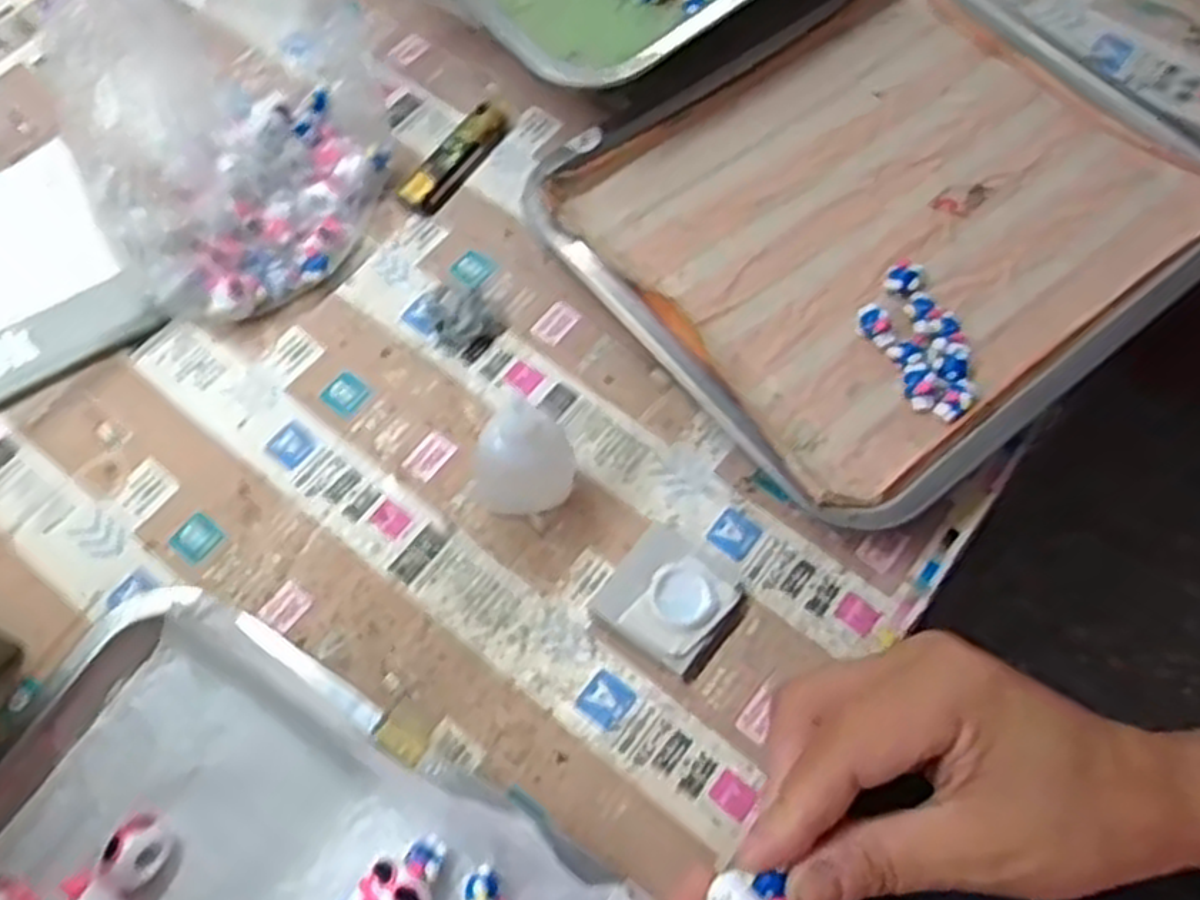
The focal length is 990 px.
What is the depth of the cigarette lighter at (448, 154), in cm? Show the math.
Opposite edges: (502, 108), (407, 208)
Real size ≈ 7.7 cm
Size in the image = √((502 - 407)² + (208 - 108)²) = 138 px
Depth = focal length · real size / size in the image = 990 · 7.7 / 138 = 55.2 cm
